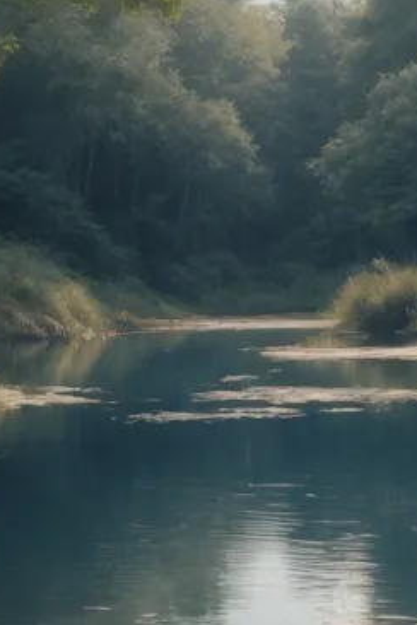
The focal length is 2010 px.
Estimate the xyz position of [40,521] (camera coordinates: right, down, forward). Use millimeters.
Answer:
(-1654, 2056, 19688)

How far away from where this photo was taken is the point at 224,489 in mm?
22356

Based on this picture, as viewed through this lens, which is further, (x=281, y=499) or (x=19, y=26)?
(x=19, y=26)

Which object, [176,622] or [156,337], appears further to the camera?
[156,337]

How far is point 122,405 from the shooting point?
33.2 m

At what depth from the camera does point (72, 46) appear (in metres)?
72.5

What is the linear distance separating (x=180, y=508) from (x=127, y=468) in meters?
3.47

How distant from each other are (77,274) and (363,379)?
108ft

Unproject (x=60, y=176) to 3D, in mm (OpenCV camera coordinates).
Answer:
(-5635, -5173, 77146)

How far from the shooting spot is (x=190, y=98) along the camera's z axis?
259 feet

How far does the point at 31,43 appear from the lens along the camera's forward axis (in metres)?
71.7

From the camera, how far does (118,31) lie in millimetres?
76597

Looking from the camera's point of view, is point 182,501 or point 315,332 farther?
point 315,332

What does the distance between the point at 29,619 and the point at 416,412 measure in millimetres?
17544

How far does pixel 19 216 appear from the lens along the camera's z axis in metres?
73.2

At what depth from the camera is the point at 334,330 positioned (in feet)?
190

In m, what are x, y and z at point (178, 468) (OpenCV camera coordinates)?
(-0.37, 1.91, 24.43)

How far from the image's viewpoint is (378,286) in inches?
2171

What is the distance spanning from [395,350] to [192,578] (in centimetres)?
3081

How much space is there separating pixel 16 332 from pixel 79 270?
2010cm

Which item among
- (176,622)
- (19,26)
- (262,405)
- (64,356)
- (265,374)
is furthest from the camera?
(19,26)

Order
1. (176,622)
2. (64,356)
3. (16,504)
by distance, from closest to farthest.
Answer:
(176,622) → (16,504) → (64,356)

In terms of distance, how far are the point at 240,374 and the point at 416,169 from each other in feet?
104
